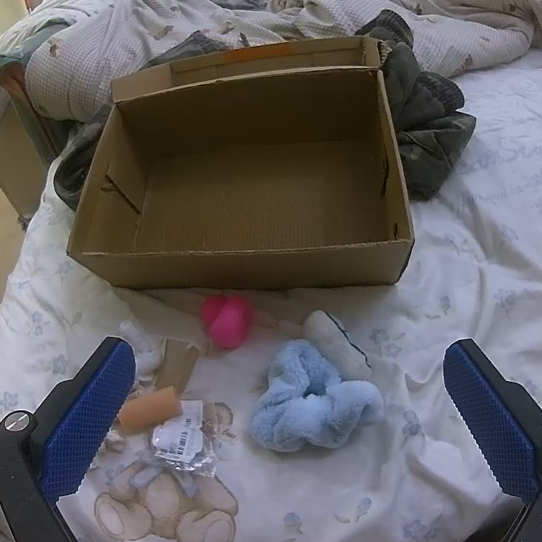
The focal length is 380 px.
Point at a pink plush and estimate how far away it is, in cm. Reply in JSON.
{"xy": [227, 318], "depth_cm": 28.8}
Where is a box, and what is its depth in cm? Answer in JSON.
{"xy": [227, 175], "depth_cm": 41.9}
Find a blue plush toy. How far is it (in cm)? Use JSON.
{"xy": [305, 403], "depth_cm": 22.9}
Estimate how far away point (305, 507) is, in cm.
20.7
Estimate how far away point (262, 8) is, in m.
1.075
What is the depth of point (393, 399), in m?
0.244
